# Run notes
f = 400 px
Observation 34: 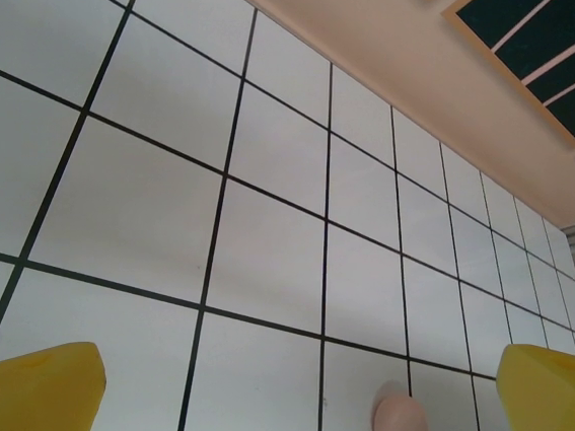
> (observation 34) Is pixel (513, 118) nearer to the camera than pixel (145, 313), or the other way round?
pixel (145, 313)
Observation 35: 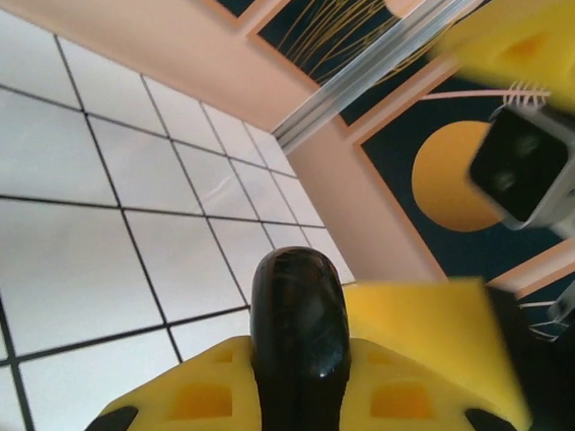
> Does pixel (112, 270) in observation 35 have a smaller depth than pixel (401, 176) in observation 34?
yes
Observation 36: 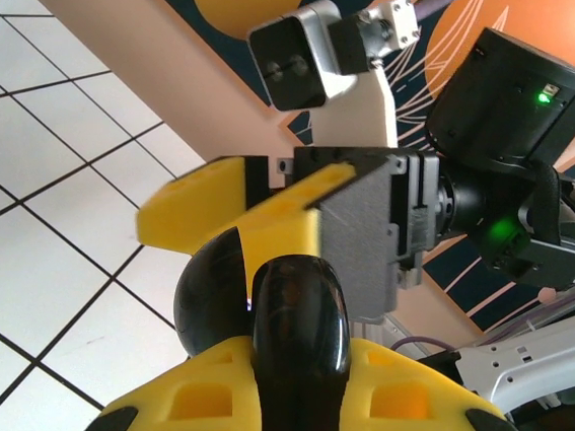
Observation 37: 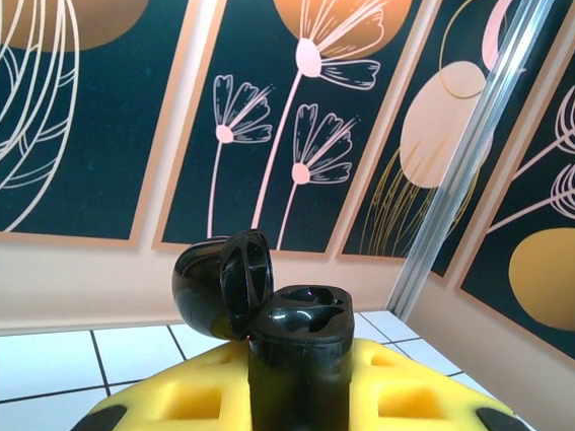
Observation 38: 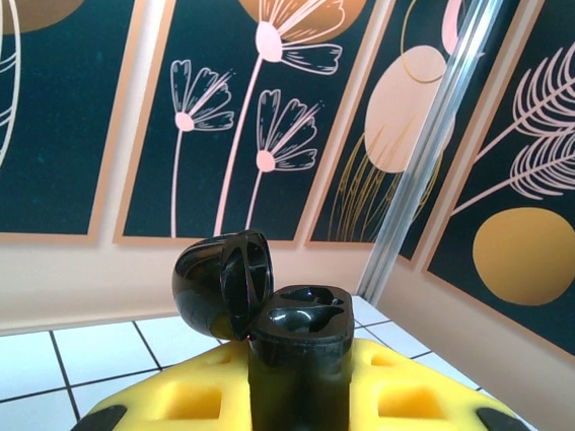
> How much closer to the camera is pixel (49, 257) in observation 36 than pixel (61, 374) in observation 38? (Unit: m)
0.096
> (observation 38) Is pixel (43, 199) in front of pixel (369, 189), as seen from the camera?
yes
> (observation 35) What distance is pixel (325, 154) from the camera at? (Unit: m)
0.752
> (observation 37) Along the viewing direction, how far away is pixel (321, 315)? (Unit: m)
0.087
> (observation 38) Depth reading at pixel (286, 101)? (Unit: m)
0.604
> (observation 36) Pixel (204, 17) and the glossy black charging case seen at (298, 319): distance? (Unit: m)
0.631
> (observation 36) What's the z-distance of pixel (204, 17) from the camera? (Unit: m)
0.604
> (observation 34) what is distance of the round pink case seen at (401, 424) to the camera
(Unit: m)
0.290
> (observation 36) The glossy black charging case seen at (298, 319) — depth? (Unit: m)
0.074
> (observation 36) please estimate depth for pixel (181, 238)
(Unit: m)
0.187
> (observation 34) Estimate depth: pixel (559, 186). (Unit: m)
0.662
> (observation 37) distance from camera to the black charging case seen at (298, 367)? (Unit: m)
0.070
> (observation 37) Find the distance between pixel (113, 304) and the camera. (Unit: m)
0.547
